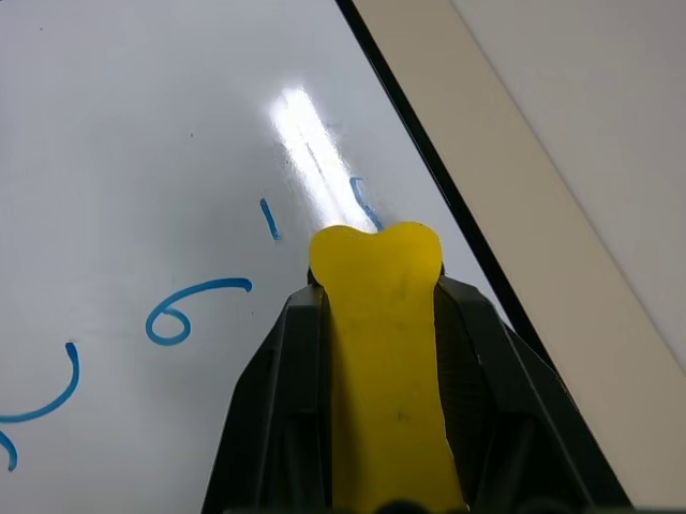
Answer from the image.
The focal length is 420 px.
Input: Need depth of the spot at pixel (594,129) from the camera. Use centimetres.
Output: About 13.7 cm
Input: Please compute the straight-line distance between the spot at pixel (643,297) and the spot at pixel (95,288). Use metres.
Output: About 0.163 m
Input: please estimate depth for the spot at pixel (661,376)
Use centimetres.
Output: About 12.2 cm
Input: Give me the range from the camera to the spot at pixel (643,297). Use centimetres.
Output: About 12.7 cm
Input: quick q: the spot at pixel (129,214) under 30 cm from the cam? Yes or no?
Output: Yes
